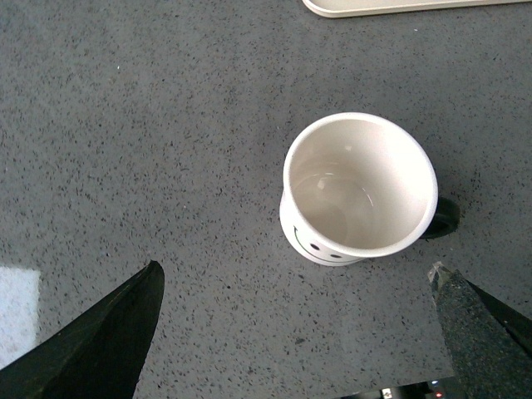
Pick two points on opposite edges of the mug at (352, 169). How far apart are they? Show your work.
Physical size ~ 8.9 cm
Edge pixels: (333, 115), (384, 256)
Size in pixels = sqrt((384 - 333)**2 + (256 - 115)**2) = 150 px
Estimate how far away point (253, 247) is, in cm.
26.6
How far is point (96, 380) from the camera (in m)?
0.068
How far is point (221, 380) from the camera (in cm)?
23.6
